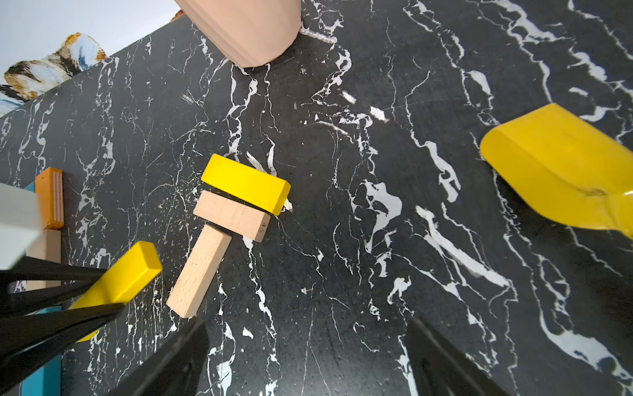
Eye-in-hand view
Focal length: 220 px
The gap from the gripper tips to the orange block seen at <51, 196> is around 0.39 meters.
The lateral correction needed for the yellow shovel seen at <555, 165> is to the right.
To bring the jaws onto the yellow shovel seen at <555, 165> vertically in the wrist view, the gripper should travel 0.04 meters up.
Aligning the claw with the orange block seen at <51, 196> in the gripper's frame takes 0.34 meters left and 0.04 meters down.
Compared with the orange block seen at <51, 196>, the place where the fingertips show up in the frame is lower.
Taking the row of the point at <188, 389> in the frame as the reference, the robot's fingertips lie above it.
